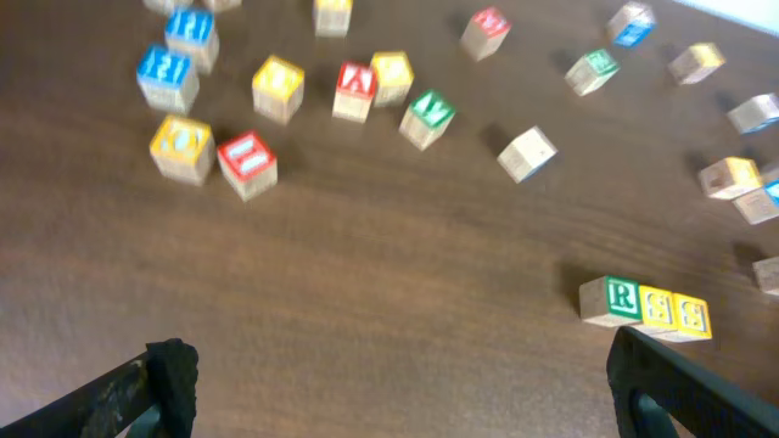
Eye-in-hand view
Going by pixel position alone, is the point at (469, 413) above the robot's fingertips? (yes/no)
no

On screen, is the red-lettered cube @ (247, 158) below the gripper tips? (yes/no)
no

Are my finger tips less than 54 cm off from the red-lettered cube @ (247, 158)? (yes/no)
yes

